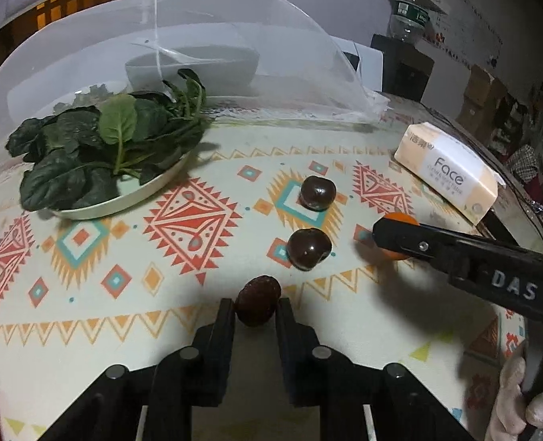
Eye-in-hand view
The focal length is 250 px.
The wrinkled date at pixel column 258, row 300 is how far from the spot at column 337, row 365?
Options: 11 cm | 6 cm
6 cm
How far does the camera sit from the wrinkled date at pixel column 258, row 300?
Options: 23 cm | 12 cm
12 cm
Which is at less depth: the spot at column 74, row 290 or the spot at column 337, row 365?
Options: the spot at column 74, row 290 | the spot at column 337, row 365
the spot at column 337, row 365
